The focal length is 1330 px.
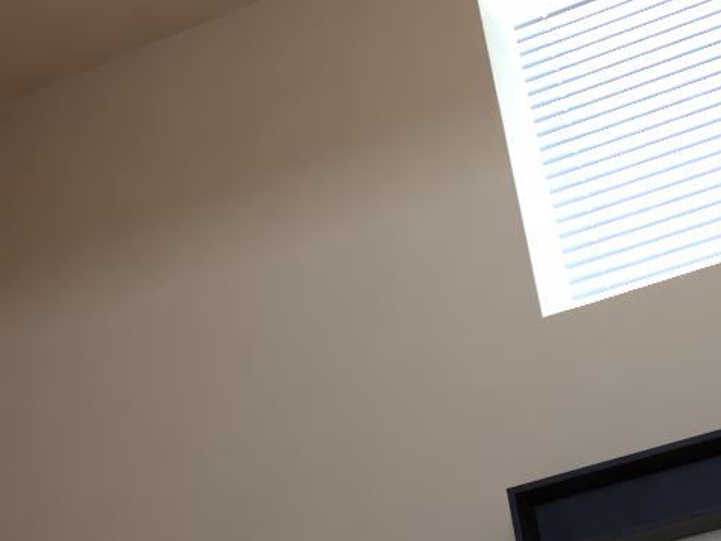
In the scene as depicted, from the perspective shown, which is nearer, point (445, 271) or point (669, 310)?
point (669, 310)

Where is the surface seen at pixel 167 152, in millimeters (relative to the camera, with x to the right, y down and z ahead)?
(-723, -447, 5074)

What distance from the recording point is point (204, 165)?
4.97 m

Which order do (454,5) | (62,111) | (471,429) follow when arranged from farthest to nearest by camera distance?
(62,111)
(454,5)
(471,429)

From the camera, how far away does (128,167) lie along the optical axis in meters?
5.13

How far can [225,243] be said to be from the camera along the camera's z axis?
4791mm

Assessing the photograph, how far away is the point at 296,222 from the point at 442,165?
1.87 feet

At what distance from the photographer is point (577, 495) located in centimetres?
384

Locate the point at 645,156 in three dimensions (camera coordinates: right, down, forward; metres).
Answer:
(0.99, -0.40, 4.56)

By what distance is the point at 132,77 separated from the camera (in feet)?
17.4

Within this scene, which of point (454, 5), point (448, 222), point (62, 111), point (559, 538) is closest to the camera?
point (559, 538)

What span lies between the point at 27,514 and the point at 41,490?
0.30ft

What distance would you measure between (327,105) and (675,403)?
1732 mm

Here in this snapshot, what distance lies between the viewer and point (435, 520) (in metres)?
4.05

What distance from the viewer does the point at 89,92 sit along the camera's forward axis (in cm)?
537

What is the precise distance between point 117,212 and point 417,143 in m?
1.23

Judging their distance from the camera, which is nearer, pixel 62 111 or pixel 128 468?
pixel 128 468

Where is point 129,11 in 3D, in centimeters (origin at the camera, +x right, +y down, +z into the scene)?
(-87, -98, 511)

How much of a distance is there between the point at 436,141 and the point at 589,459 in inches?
49.6

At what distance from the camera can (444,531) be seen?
4.03 m

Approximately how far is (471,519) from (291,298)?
104 centimetres

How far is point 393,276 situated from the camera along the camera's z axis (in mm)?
4425

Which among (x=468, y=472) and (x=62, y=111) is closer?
(x=468, y=472)
